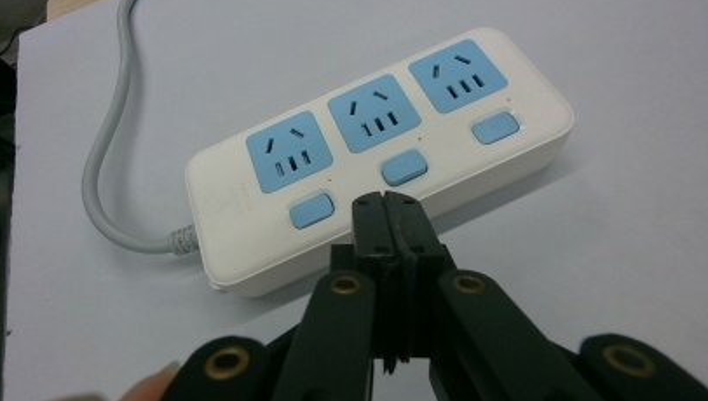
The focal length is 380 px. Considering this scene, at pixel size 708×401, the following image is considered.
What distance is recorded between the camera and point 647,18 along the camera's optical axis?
20.5 cm

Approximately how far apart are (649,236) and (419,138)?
0.343ft

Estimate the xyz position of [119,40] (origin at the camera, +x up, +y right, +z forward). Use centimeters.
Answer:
(11.2, -16.5, 26.3)

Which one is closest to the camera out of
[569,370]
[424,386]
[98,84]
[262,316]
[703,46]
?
[569,370]

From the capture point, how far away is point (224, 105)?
23.0 cm

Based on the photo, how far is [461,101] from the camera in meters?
0.17

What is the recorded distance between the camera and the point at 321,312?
6.4 cm

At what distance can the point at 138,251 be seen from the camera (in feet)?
0.59

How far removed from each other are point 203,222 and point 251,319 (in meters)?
0.05

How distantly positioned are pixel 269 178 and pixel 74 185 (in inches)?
5.63

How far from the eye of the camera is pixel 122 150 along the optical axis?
22.9cm

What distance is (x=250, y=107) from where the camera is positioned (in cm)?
22.6

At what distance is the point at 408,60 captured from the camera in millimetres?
183

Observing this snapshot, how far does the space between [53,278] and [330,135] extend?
0.17 meters

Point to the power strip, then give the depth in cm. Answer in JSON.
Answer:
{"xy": [379, 152], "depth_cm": 16.2}

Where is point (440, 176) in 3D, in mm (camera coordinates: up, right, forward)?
(10, 35, 153)

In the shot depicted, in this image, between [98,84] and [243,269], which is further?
[98,84]

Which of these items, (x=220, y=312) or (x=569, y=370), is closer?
(x=569, y=370)
